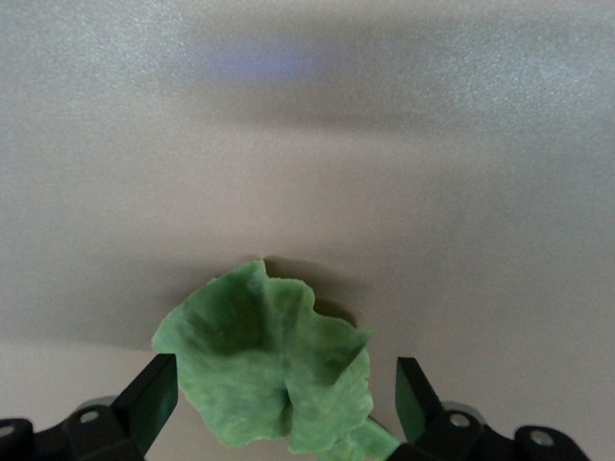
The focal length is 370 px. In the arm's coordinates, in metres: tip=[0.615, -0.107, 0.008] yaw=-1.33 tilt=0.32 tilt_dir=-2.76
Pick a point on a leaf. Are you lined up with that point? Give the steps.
Leaf: at (264, 371)
Going straight down, the gripper lands at: (287, 375)
Offset right in the picture ≈ -0.010 m
Offset up in the picture ≈ 0.006 m
Picture right, in the arm's axes = (cos(yaw), sin(yaw)) = (cos(-1.33), sin(-1.33)) = (0.238, -0.971)
Picture up, in the arm's axes = (-sin(yaw), cos(yaw)) = (0.971, 0.238)
Move = offset right · picture right + offset up · picture up = -0.010 · (0.238, -0.971) + 0.006 · (0.971, 0.238) = (0.003, 0.011) m
New position = tip + move = (0.615, -0.107) + (0.003, 0.011) = (0.618, -0.096) m
Distance to move = √(0.003² + 0.011²) = 0.011 m
Lined up (within 0.02 m)? 0.011 < 0.02, so yes
